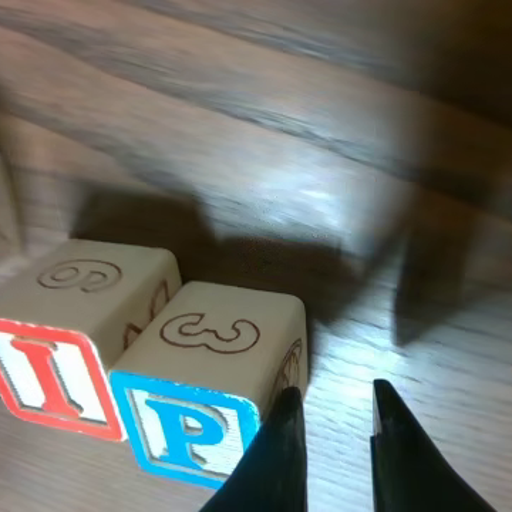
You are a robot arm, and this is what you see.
Operator: How far are the fingers' ends from the cube at 51,329?
Robot: 55 mm
